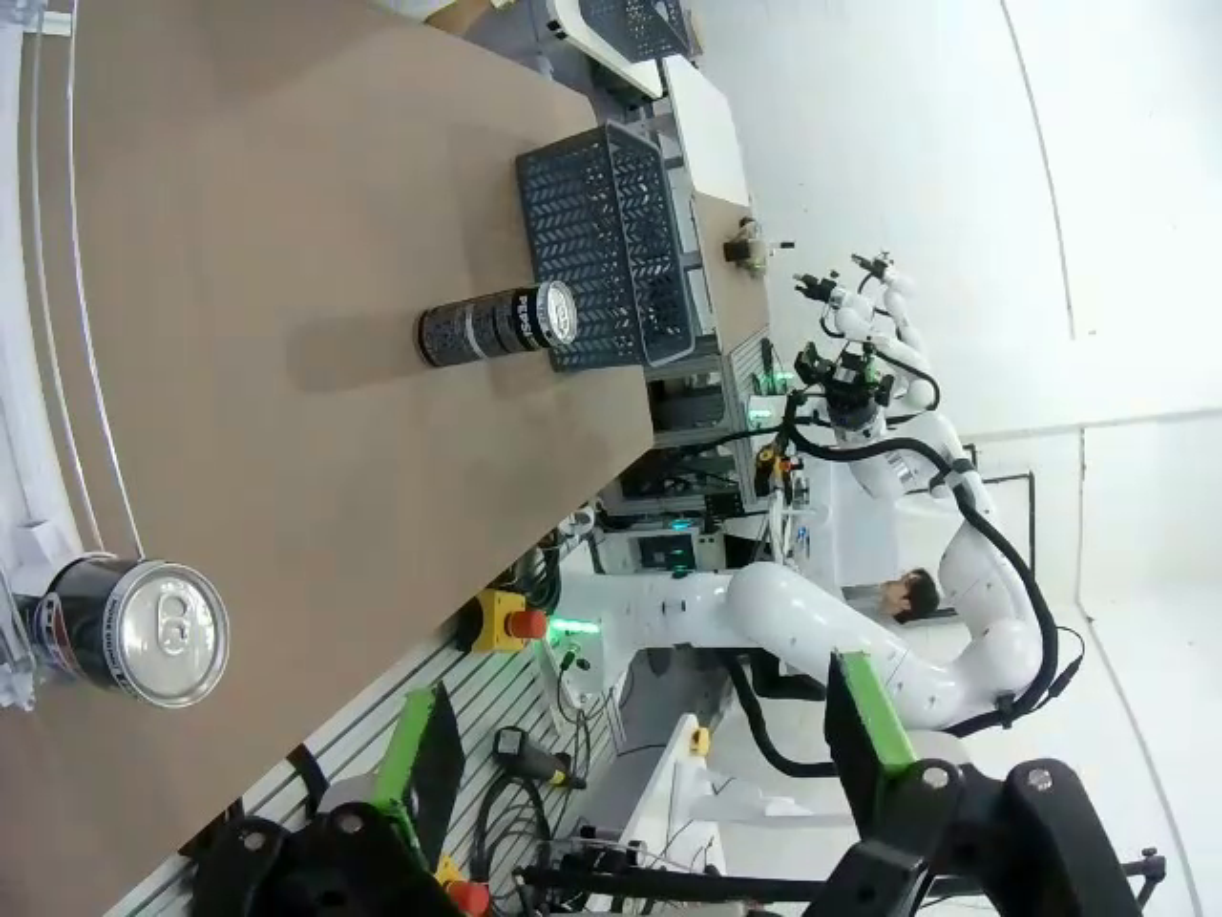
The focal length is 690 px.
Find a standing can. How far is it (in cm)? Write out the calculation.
Pixel: (503, 325)
Endpoints: (492, 296), (501, 356)
Apparent size = √((501 − 492)² + (356 − 296)²) = 61 px
Physical size ≈ 5.3 cm
Distance = focal length × physical size ÷ apparent size = 690 × 5.3 ÷ 61 = 60.0 cm
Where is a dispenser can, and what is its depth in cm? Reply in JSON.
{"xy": [134, 627], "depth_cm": 20.1}
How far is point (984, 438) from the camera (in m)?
3.994
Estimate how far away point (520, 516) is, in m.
0.746
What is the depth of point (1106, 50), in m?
2.733
